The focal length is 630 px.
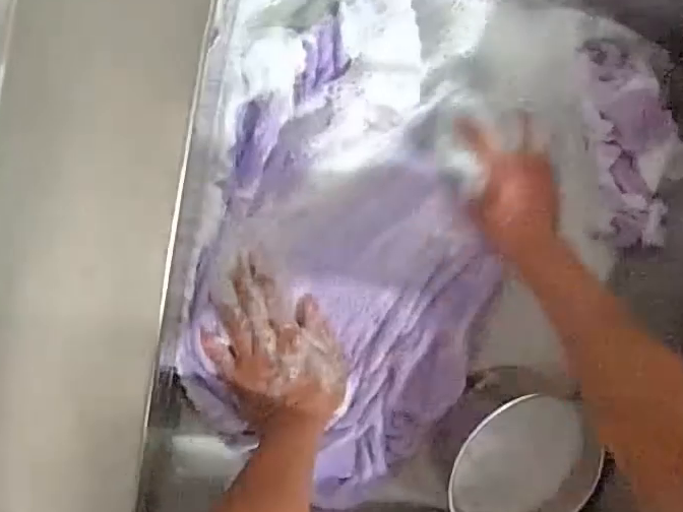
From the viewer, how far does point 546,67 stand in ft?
1.778

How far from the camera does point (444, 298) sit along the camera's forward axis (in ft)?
1.897

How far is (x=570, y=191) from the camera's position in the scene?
0.571 meters

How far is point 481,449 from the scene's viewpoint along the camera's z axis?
54.8cm

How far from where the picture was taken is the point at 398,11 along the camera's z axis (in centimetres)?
52.1

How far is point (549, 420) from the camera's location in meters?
0.537
